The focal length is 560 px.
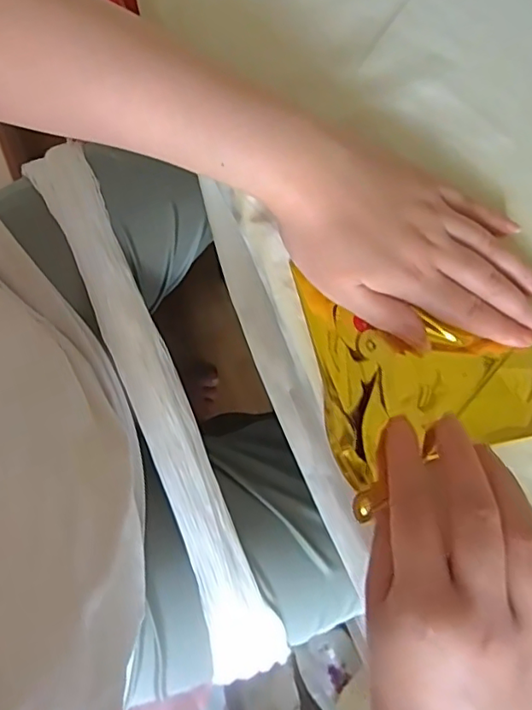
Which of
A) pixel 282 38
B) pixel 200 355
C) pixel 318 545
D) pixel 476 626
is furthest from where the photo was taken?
pixel 200 355

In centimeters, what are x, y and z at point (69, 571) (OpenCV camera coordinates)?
(-10.2, 10.5, 30.9)

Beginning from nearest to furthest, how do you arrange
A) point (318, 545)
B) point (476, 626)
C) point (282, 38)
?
point (476, 626) < point (282, 38) < point (318, 545)

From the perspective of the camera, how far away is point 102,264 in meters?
0.48

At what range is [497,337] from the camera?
33.8cm

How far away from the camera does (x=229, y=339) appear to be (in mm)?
1051

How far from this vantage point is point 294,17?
1.048 ft

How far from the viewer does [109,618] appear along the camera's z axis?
0.35m

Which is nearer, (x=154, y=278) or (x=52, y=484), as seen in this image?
(x=52, y=484)

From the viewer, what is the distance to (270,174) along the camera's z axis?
28.0 centimetres

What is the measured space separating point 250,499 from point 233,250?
22.7cm

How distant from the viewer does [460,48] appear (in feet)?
1.11

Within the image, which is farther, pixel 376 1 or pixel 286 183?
pixel 376 1

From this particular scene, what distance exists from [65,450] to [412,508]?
21.7cm

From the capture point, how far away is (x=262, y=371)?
0.47 meters

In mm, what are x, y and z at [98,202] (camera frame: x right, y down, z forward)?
(-151, -137, 472)

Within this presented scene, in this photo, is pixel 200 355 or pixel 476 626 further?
pixel 200 355

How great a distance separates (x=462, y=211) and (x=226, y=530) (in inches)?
12.86

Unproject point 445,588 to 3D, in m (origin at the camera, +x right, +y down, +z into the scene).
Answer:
(0.071, 0.090, 0.276)

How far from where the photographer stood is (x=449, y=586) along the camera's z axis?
0.28m

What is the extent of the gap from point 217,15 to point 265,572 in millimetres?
451

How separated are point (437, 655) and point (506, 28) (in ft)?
1.12

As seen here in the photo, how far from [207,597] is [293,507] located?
102mm
